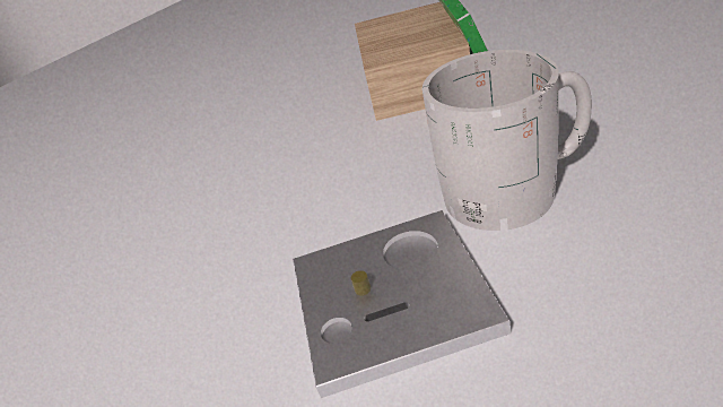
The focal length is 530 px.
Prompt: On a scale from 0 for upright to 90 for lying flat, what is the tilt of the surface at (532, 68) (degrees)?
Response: 0

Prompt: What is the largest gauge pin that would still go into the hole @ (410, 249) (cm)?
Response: 4

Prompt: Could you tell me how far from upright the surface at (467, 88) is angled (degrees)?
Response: 0

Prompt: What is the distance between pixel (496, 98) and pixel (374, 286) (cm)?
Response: 17

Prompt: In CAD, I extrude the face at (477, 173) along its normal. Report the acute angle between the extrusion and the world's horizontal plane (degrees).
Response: 1

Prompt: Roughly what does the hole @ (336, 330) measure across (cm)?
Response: 2

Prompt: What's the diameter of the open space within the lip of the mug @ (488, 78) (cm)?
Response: 8

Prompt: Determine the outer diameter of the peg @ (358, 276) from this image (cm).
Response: 1

